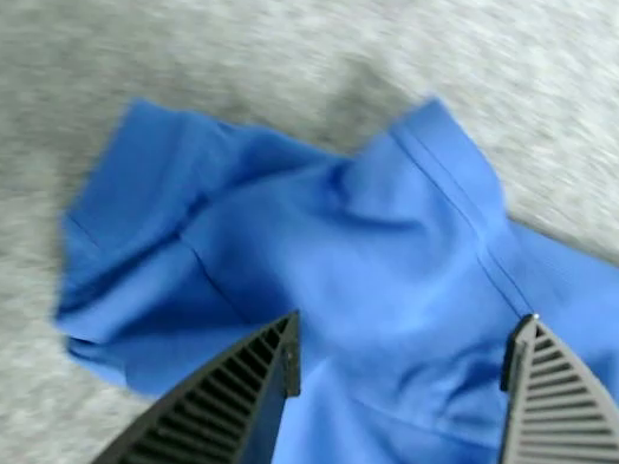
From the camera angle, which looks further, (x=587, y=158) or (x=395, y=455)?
(x=587, y=158)

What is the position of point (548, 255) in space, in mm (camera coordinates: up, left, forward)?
(-9, -93, 204)

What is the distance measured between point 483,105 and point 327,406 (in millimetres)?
131

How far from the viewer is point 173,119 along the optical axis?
0.19m

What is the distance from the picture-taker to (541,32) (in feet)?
0.72

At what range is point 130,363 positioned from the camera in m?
0.18

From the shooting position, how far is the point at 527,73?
0.708 feet

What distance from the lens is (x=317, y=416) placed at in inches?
7.24

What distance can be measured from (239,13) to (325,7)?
33mm

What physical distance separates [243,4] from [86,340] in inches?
5.28

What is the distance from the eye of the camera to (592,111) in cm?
21.8

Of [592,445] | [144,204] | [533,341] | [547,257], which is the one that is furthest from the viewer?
[547,257]

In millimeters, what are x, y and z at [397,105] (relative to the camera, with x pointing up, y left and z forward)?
(49, -34, 208)

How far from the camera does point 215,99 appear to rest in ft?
0.65

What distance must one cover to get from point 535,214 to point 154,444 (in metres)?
0.17

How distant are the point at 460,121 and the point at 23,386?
0.606ft

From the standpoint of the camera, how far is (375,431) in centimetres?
18.7

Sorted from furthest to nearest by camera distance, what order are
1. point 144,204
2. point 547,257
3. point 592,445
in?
point 547,257
point 144,204
point 592,445

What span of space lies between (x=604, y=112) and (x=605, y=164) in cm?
2.2

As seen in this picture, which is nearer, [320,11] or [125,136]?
[125,136]

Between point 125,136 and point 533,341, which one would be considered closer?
point 533,341

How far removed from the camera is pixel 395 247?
185 millimetres

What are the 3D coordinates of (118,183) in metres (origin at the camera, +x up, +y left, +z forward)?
(0.016, 0.064, 0.183)
